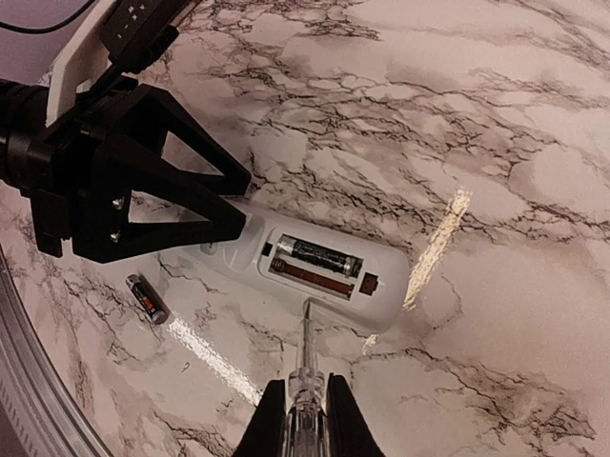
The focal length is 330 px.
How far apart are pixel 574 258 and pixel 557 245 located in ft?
0.046

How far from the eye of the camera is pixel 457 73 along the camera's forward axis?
194mm

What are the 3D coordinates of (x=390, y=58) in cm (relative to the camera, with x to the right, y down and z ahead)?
(6.8, -12.3, 21.3)

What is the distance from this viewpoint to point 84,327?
221 mm

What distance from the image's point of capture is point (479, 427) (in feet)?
0.431

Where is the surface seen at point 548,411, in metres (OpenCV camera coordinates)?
(0.135, 0.100, 0.121)

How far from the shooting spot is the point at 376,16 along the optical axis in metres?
0.230

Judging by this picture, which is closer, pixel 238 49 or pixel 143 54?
pixel 143 54

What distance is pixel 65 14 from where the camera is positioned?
0.430 metres

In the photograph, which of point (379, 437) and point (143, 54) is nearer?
point (143, 54)

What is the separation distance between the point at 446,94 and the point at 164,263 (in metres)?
0.223

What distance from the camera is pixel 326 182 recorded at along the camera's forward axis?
198 millimetres

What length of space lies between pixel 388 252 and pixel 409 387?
0.072 meters

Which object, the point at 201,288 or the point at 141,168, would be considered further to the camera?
the point at 201,288

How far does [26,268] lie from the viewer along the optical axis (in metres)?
0.269

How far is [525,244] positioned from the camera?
0.152 meters

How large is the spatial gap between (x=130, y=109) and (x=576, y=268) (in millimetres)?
254

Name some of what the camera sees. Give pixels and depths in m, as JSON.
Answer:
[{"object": "screwdriver", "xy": [305, 371], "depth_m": 0.097}, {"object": "marble table", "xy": [496, 114], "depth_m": 0.178}]
